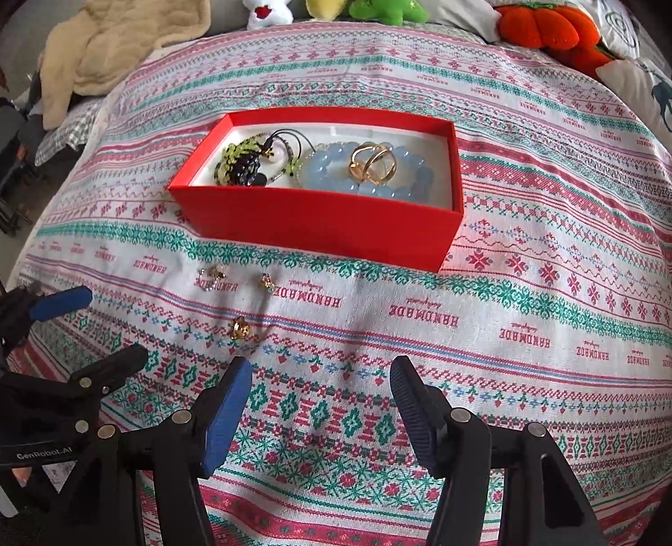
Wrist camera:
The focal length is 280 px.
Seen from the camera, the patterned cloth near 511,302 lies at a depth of 6 in.
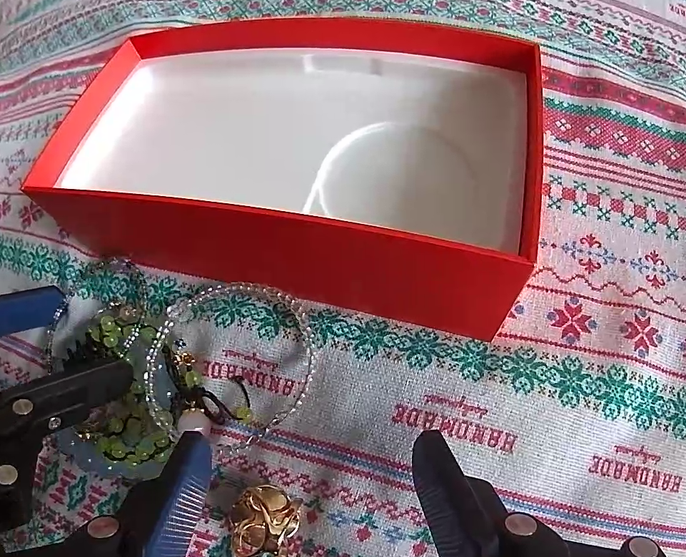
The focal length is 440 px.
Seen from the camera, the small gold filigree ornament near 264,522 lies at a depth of 5 in.
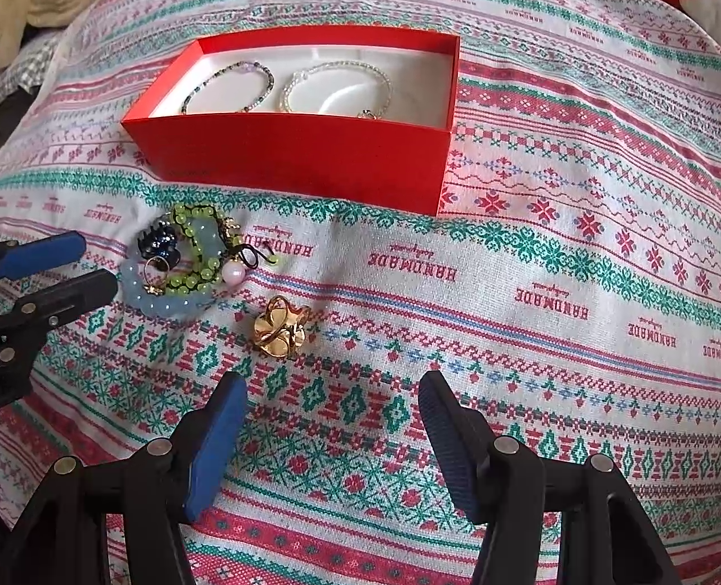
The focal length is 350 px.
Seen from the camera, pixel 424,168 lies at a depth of 6 in.
